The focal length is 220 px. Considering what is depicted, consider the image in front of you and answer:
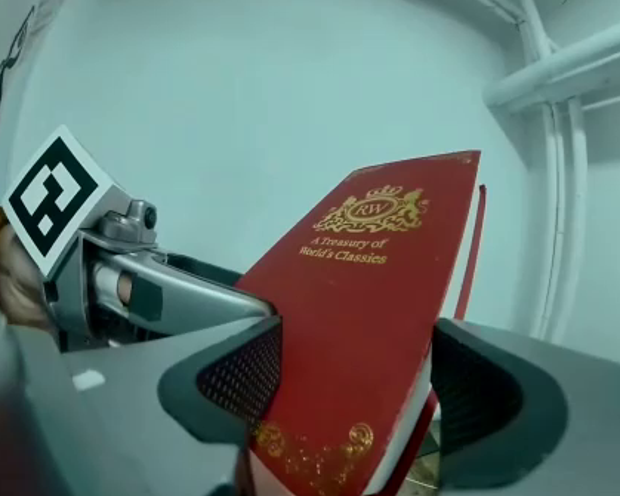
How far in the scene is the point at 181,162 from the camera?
103.6cm

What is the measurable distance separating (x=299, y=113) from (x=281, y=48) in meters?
0.41

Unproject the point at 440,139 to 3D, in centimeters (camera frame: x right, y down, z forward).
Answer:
(78.1, -65.9, 110.8)

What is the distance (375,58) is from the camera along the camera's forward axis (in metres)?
0.98

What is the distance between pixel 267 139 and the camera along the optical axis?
1.05 meters

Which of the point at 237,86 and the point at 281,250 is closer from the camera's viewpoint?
the point at 281,250

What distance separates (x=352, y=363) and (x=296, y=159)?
1110 mm

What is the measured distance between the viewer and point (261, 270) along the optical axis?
6.32 inches

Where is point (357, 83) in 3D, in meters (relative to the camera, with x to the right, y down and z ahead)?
(0.226, -0.904, 1.015)

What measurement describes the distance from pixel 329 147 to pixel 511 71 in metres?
1.75

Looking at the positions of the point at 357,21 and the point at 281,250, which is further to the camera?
the point at 357,21

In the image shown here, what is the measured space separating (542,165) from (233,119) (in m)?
2.20

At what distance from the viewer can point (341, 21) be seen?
92.3 cm

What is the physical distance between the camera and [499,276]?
1336mm

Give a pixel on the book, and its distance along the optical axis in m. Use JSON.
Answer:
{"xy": [364, 313], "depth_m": 0.103}

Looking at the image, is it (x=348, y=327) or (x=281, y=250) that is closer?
(x=348, y=327)

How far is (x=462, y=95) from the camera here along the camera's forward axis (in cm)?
105.4

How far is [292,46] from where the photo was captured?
0.95 meters
